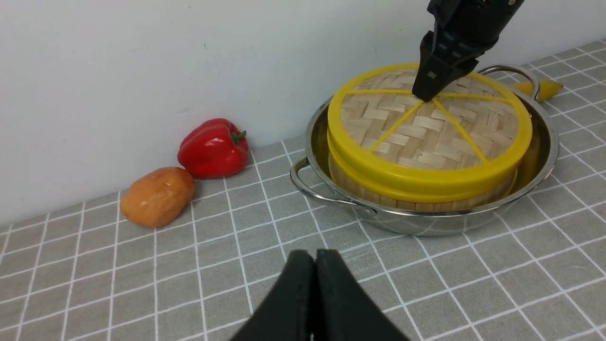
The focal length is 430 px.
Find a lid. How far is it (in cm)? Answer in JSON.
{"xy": [441, 147], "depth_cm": 42.6}
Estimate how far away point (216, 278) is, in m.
0.457
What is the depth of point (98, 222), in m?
0.549
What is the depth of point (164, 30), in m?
0.491
